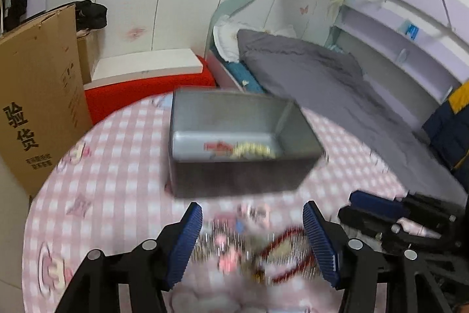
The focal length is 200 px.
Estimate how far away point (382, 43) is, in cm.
118.6
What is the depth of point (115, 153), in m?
0.193
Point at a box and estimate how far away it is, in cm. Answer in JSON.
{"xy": [204, 118], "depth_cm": 23.0}
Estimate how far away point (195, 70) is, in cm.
102.7
